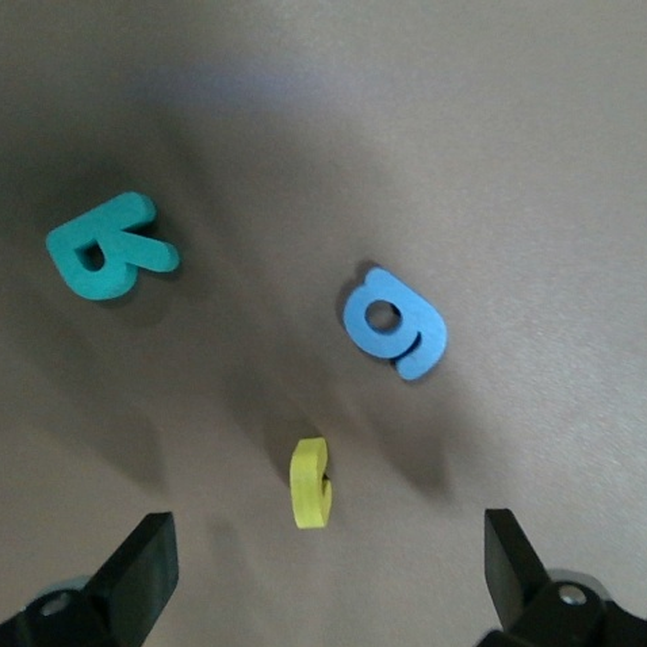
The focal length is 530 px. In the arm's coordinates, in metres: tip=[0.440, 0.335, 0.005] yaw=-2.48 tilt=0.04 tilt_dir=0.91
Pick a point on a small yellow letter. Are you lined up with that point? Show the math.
Small yellow letter: at (310, 482)
Where the gripper would land: (334, 503)
Error right in the picture ≈ -0.004 m
Error up in the picture ≈ 0.017 m
Picture right, in the arm's axes = (cos(yaw), sin(yaw)) = (cos(-2.48), sin(-2.48)) = (-0.789, -0.614)
Picture up, in the arm's axes = (-sin(yaw), cos(yaw)) = (0.614, -0.789)
Move = error right * picture right + error up * picture up = -0.004 * (-0.789, -0.614) + 0.017 * (0.614, -0.789) = (0.014, -0.011) m
New position = tip + move = (0.440, 0.335) + (0.014, -0.011) = (0.454, 0.324) m
Distance to move = sqrt(0.014^2 + (-0.011)^2) = 0.018 m
Lined up (within 0.02 m)? 0.018 < 0.02, so yes
